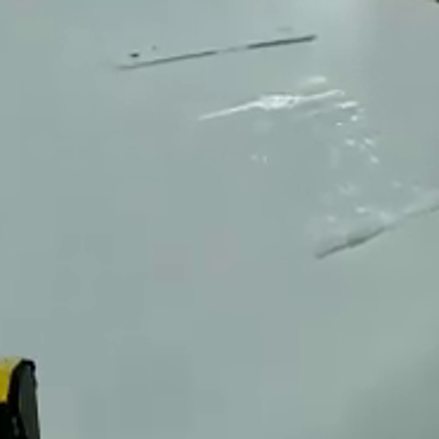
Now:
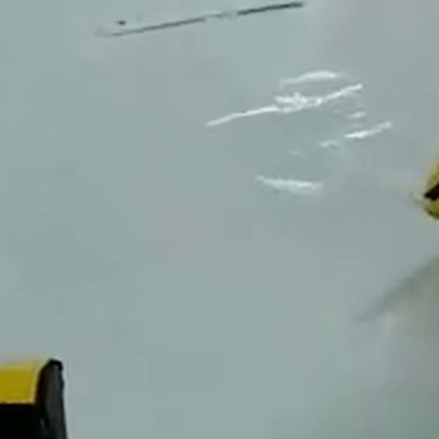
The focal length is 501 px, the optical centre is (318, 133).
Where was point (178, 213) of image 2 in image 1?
[178, 243]
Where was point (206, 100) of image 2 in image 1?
[213, 133]
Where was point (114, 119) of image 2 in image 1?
[122, 149]
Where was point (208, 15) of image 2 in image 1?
[220, 48]
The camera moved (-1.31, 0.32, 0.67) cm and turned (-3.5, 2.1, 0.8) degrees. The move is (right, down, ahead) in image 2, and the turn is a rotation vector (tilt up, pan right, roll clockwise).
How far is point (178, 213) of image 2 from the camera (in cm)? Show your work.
In image 1: (178, 243)
Lens distortion: too large to triangulate
Estimated depth ≈ 31.2 cm
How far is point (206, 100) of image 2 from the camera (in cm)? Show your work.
In image 1: (213, 133)
Lens distortion: small
With the camera's turn undone = (213, 133) rotated by (3.5, -2.1, -0.8) degrees = (193, 104)
Shift in x = 193 − 206 = -13 px
Pixels from centre = 193 − 318 = -125 px
Depth = (focal length × move right − pixels from centre × move ahead) ÷ shift = (501 × (-1.31) − (-125) × 0.67) ÷ (-13) = (-656.31 − (-83.75)) ÷ (-13) = -572.56 ÷ (-13) = 44.0 cm
